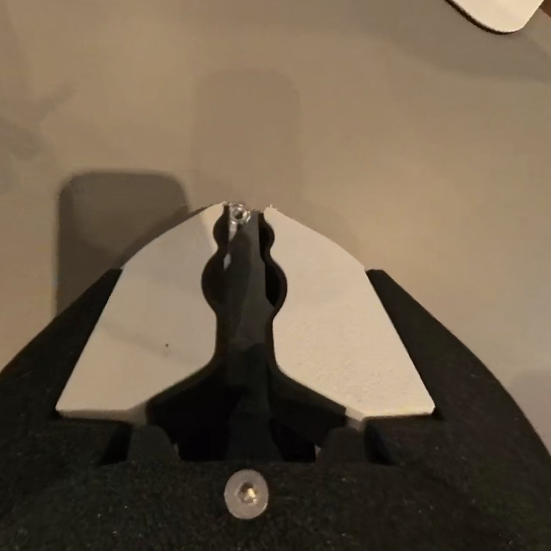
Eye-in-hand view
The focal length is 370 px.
Camera distance of pixel [252, 432]?
A: 1181 millimeters B: 136 millimeters C: 279 millimeters D: 574 millimeters
=> B: 136 millimeters
Say the depth of pixel [92, 422].
A: 62 millimeters B: 28 millimeters
=> A: 62 millimeters
Estimate depth: pixel [122, 230].
A: 135 millimeters B: 219 millimeters
=> A: 135 millimeters
How far into the scene is pixel [433, 309], counting from the camera?
A: 49 millimeters B: 171 millimeters C: 320 millimeters D: 92 millimeters
=> B: 171 millimeters
From where this photo was taken, how far away is pixel [357, 94]?
A: 402 millimeters B: 127 millimeters C: 187 millimeters D: 274 millimeters
=> C: 187 millimeters
Estimate the true distance between pixel [357, 94] and pixel [278, 325].
A: 72 millimeters B: 155 millimeters
=> B: 155 millimeters
Give me the depth of pixel [332, 526].
A: 50 millimeters B: 72 millimeters
=> A: 50 millimeters
